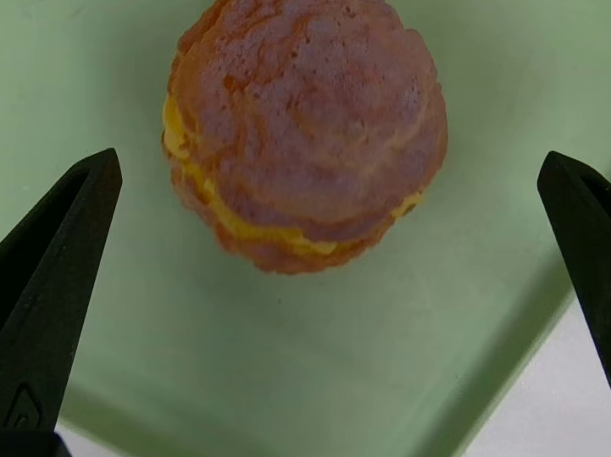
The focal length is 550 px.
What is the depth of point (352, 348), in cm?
18.5
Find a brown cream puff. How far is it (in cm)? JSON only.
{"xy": [305, 115], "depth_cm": 11.1}
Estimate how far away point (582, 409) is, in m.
0.184
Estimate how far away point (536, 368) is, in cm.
18.3
